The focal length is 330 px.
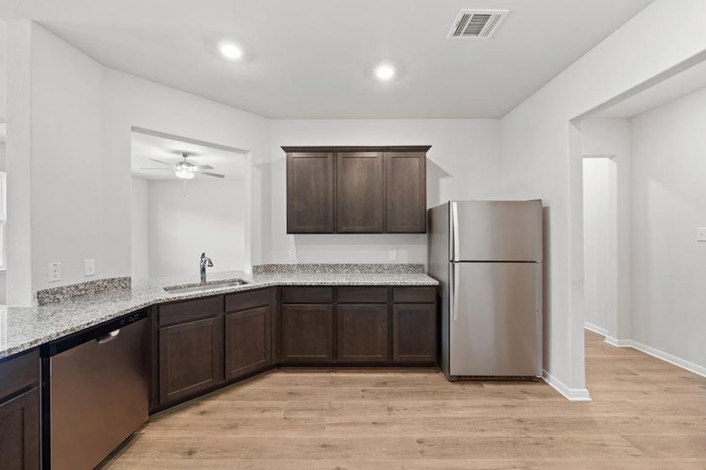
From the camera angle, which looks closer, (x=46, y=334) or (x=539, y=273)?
(x=46, y=334)

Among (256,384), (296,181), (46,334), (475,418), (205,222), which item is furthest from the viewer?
(205,222)

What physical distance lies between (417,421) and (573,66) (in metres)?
3.07

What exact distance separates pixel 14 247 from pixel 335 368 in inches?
106

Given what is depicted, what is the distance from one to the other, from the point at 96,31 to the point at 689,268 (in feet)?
18.1

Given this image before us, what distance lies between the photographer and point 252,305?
3.03m

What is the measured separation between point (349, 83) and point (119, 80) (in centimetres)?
196

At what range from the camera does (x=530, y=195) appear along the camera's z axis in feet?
11.1

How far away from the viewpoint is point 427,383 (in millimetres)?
3021

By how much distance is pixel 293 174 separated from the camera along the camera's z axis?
3.63m

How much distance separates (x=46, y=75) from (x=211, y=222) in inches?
219

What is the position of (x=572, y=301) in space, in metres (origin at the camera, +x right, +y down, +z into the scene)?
(1.83, 0.56, 2.79)

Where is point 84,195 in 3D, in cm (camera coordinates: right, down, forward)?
(-204, -30, 243)

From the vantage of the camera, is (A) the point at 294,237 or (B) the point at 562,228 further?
(A) the point at 294,237

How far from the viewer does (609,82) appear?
2384 mm

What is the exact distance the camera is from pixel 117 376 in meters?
1.98

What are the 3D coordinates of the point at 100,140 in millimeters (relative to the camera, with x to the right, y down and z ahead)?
(-2049, -762, 2606)

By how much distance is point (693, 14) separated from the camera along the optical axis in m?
1.80

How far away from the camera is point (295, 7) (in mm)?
2005

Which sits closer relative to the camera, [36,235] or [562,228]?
[36,235]

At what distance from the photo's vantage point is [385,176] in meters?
3.64

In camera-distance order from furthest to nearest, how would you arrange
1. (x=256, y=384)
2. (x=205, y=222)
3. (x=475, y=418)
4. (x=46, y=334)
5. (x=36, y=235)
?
(x=205, y=222), (x=256, y=384), (x=475, y=418), (x=36, y=235), (x=46, y=334)

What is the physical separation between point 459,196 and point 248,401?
3.14 m
